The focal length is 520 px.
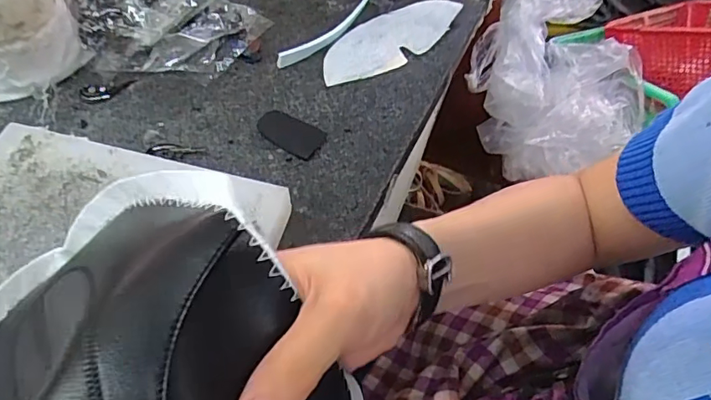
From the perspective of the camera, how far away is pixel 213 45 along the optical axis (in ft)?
1.355

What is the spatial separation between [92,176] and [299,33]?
0.214 meters

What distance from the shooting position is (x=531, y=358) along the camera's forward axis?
1.423ft

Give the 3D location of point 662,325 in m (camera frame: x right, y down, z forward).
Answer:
(0.141, 0.058, 0.239)

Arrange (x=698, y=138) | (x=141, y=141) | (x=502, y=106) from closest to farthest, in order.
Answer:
1. (x=698, y=138)
2. (x=141, y=141)
3. (x=502, y=106)

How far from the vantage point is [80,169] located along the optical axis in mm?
323

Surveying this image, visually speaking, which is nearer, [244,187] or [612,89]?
[244,187]

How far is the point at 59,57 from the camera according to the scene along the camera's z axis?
39.3 cm

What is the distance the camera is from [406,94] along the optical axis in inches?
16.13

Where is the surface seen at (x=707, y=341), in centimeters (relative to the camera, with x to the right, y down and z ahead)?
(14.1, 5.7, 20.9)

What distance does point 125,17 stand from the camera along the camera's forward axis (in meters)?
0.408

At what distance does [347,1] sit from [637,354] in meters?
0.365

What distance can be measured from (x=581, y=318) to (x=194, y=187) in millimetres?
346

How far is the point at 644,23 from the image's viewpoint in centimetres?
94.1

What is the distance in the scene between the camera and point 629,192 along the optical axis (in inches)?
11.76

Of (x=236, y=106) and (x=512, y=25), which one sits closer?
(x=236, y=106)

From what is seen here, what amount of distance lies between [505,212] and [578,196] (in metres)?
0.054

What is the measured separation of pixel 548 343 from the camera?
43.2 centimetres

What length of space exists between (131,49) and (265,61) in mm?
104

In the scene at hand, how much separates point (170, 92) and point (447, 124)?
0.295 metres

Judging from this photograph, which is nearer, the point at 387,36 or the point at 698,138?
the point at 698,138

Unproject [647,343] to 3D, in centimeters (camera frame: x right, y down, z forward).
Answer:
(13.8, 6.8, 24.5)

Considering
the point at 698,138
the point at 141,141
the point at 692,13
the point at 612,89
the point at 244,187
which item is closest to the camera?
the point at 698,138
